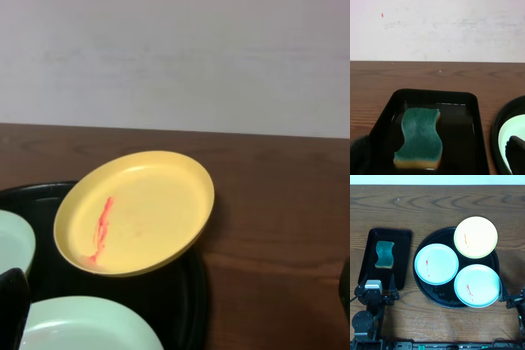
How much further along its pointing direction must the tool tip go to reach the level of the yellow plate at (137, 211)? Don't use digits. -> twenty-four centimetres
The gripper needs to line up with the yellow plate at (137, 211); what side-to-side move does that take? Don't use digits. -> five centimetres left
